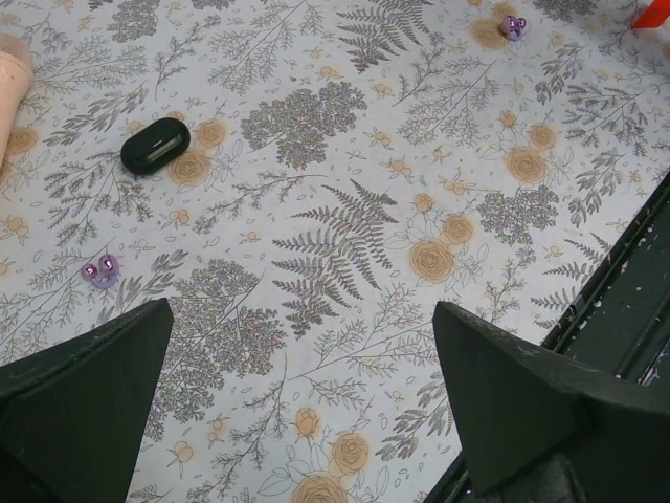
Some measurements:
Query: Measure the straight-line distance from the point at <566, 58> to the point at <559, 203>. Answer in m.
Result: About 0.191 metres.
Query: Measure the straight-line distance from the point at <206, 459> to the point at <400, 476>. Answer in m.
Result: About 0.144 metres.
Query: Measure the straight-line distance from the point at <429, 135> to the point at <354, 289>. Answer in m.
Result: About 0.181 metres.
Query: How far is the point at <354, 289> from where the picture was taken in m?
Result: About 0.385 metres.
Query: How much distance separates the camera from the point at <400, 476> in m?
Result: About 0.334 metres.
